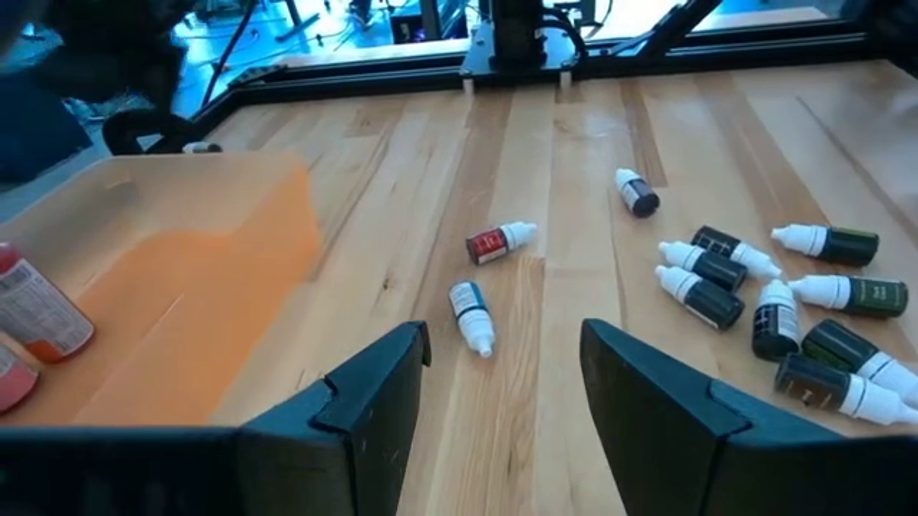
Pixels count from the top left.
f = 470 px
The move that takes the tool tip to the small dropper bottle at (829, 389), in its own frame, is 0.146 m right, 0.062 m down and 0.069 m forward.
The fingertips would come level with the white cap at (824, 291) after a forward move of 0.121 m.
The left/right displacement of the white cap at (824, 291) relative to the tool tip is 0.176 m right.
Measured left/right from the fingertips, the red bottle at (43, 321) sits 0.261 m left.
